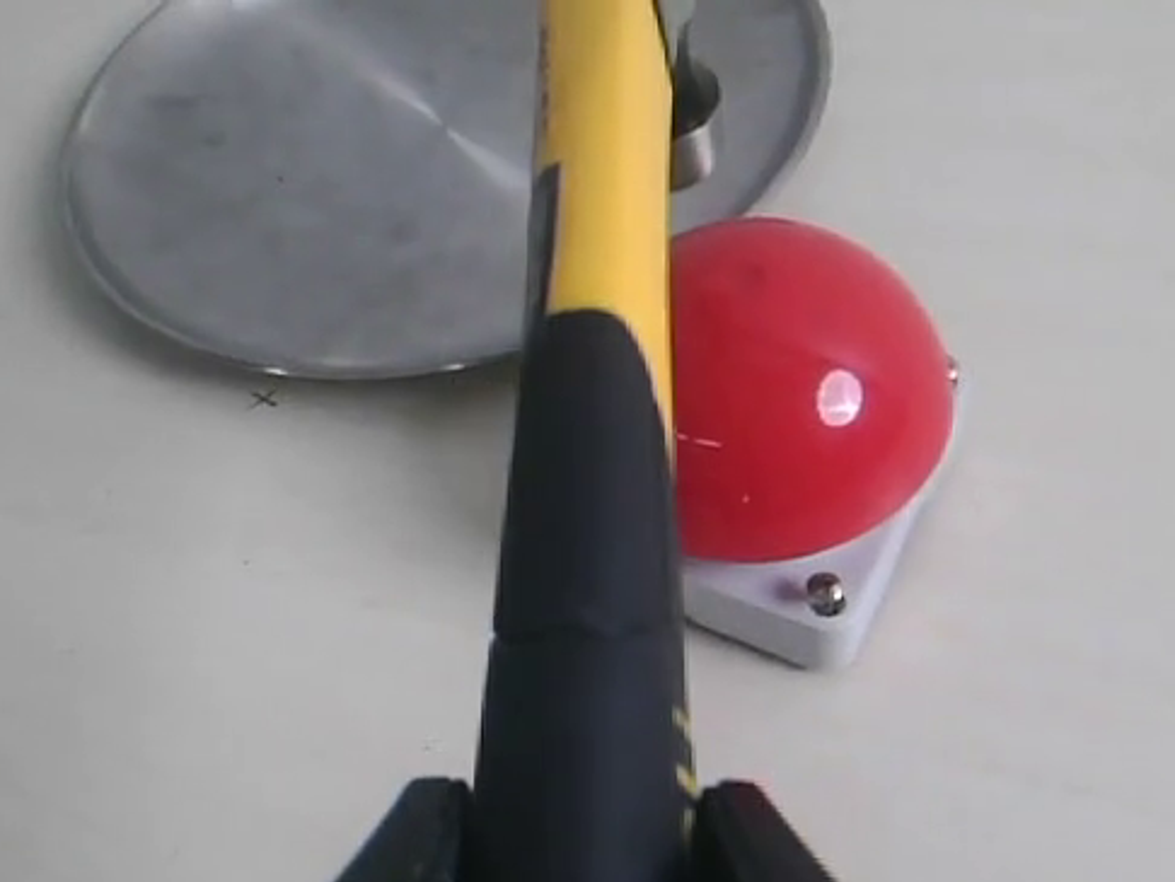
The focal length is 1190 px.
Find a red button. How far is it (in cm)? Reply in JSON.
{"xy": [813, 368], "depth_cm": 24.5}
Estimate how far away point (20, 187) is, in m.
0.435
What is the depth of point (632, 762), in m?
0.101
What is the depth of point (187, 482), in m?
0.344
